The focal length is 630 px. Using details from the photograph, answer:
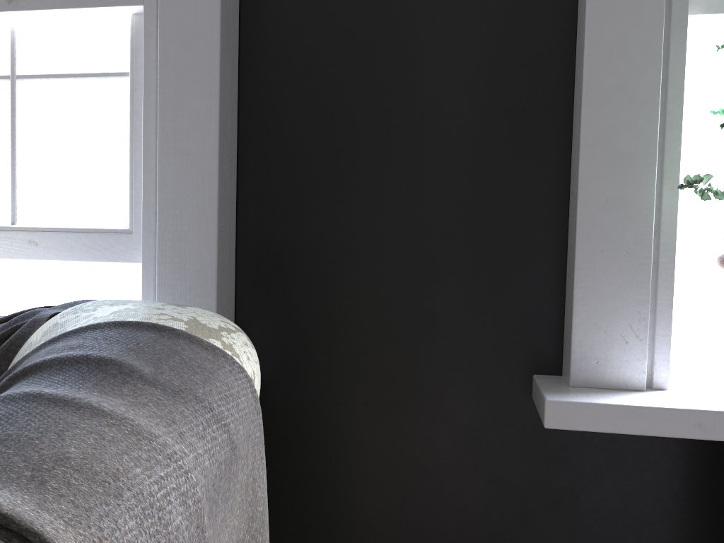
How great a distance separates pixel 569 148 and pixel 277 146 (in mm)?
806

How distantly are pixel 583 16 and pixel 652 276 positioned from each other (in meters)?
0.66

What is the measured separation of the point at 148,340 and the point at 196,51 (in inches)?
45.4

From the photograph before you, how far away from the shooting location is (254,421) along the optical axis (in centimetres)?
82

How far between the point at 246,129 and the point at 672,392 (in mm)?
1333

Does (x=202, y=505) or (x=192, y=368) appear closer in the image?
(x=202, y=505)

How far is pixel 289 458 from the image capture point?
184 cm

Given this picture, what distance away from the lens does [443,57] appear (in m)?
1.71

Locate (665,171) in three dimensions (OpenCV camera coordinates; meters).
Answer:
(0.74, -0.27, 1.52)

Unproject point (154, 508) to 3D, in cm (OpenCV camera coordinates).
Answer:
(-18, 20, 55)

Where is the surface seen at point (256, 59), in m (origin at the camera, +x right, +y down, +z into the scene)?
(-0.30, -0.64, 1.80)

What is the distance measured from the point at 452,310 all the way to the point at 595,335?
1.26 ft

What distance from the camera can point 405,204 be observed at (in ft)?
5.73

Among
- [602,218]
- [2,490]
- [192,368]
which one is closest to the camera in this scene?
[2,490]

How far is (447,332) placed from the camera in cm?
174

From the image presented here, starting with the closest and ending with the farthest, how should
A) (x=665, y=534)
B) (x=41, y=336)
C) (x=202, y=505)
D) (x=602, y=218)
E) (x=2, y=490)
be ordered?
(x=2, y=490)
(x=202, y=505)
(x=41, y=336)
(x=602, y=218)
(x=665, y=534)

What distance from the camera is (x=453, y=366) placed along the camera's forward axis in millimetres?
1745

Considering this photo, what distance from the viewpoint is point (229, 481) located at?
2.36 feet

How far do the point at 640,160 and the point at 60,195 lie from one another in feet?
5.35

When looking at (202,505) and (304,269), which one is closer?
(202,505)

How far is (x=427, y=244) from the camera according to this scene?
1.74m

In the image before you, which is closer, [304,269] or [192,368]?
[192,368]

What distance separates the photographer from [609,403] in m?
1.40
